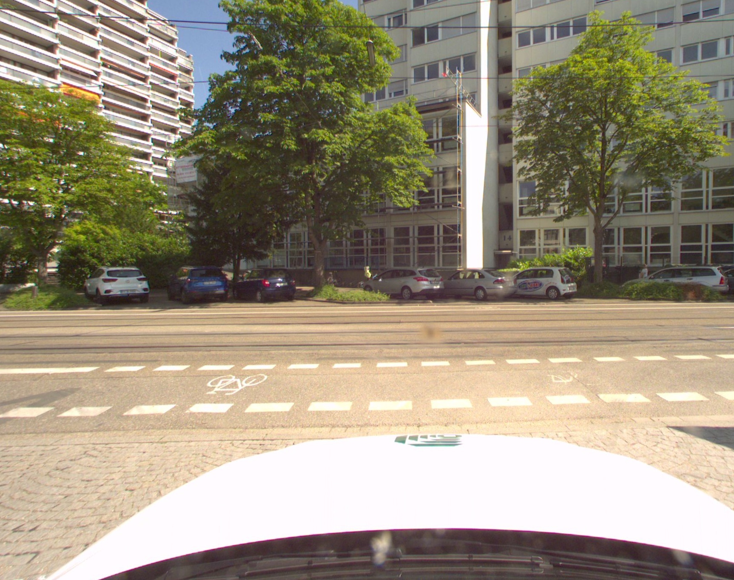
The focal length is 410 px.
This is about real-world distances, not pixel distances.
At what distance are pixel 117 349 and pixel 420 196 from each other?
2560 centimetres

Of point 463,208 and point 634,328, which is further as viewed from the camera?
point 463,208

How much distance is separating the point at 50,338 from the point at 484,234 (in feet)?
81.0

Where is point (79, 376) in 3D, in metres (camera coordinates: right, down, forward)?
(-4.24, 1.27, 6.91)

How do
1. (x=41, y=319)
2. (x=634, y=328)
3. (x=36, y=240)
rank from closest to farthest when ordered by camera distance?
(x=634, y=328) < (x=41, y=319) < (x=36, y=240)

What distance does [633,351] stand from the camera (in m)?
6.73

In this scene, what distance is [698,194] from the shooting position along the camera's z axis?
93.6 feet

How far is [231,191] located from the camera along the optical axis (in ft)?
63.8

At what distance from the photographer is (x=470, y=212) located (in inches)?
1028

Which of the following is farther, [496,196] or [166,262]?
[496,196]

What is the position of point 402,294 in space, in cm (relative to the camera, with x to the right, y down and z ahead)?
(169, 16, 1843)

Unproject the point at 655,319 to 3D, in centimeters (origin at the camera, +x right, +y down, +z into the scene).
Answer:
(796, 80, 1039)

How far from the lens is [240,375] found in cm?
651

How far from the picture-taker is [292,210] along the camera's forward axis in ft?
78.0

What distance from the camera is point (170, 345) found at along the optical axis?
28.9ft

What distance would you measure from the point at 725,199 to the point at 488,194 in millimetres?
16610

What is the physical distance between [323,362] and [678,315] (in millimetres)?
10477

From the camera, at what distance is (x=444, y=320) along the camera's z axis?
37.2 ft

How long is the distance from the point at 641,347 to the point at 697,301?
11.9 meters

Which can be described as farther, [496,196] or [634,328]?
[496,196]

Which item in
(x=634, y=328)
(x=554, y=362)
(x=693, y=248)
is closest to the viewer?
(x=554, y=362)

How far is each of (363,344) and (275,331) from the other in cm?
284

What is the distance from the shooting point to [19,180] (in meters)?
19.0
